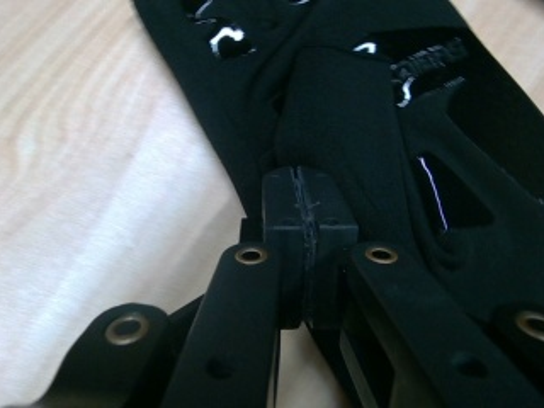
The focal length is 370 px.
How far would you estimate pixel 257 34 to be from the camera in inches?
4.92

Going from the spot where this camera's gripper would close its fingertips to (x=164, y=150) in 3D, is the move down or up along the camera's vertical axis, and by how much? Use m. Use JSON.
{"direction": "up", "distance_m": 0.019}

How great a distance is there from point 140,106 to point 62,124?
26mm

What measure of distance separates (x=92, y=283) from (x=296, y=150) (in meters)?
0.072

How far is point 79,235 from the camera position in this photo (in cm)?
11.1

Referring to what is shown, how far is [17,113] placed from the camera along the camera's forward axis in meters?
0.121

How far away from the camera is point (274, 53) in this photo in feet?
0.409

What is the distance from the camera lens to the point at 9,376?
10.0cm

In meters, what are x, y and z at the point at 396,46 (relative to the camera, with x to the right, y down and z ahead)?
(0.044, -0.055, 0.129)

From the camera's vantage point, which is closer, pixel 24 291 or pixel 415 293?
pixel 415 293

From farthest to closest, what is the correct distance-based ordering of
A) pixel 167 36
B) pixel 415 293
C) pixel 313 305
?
1. pixel 167 36
2. pixel 313 305
3. pixel 415 293

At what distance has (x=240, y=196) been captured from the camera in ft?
0.370

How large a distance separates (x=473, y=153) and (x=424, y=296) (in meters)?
0.071

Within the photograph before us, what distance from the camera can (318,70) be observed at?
4.87 inches

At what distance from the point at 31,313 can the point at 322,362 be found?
0.084 meters

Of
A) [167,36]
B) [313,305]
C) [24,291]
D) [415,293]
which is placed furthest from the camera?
[167,36]

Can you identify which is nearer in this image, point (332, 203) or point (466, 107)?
point (332, 203)

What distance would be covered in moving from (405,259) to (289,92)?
6.9 cm

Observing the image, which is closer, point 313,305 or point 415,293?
point 415,293

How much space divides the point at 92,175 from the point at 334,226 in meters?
0.081

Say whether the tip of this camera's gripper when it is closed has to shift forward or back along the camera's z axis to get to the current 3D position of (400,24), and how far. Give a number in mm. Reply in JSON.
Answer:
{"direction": "forward", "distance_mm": 19}

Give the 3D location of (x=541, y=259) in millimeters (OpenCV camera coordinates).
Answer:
(77, 16, 105)

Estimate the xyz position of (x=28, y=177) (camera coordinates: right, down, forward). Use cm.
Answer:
(-7.7, -0.8, 11.5)

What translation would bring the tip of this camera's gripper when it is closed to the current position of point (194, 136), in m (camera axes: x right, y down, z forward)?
(-0.034, -0.024, 0.010)

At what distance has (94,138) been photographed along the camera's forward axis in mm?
120

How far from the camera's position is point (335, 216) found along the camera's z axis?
0.083m

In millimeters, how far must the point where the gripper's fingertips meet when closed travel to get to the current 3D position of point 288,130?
25
